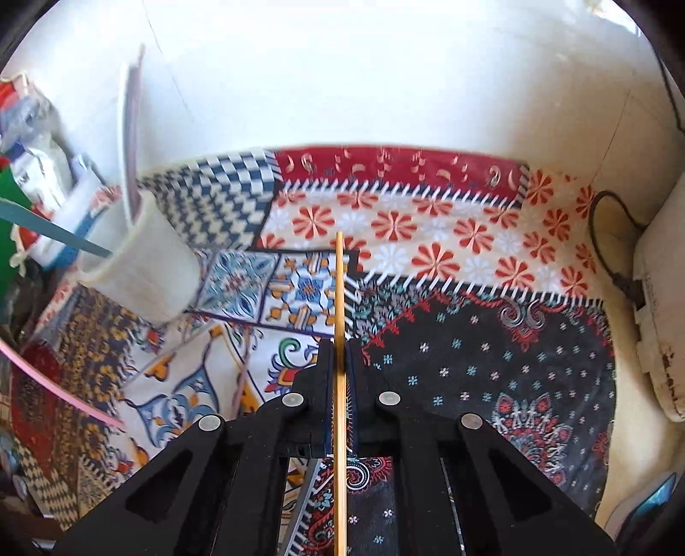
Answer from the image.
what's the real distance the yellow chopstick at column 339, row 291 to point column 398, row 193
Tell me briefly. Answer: Straight line: 6.0 inches.
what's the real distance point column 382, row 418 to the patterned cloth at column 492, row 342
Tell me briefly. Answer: Straight line: 5.3 inches.
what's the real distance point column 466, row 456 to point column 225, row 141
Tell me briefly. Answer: Straight line: 12.5 inches.
